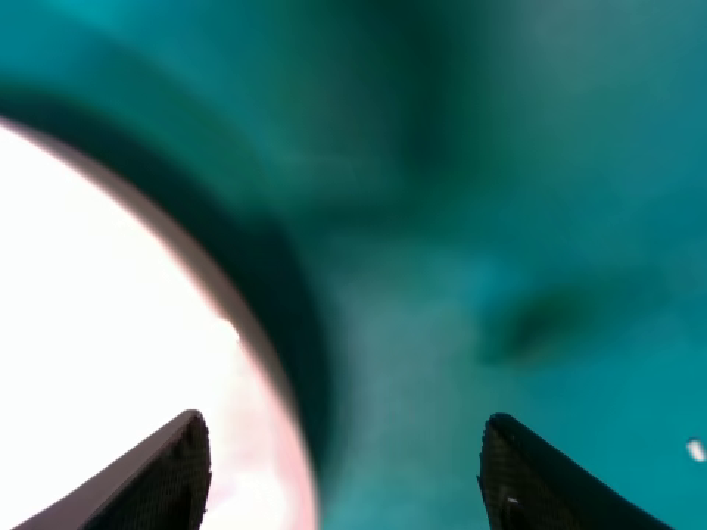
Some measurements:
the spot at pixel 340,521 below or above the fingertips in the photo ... Below
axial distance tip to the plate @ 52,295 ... 2.8cm
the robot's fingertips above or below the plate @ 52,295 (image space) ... Below
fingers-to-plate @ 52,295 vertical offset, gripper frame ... Up by 1.7cm
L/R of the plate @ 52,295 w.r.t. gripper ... Left
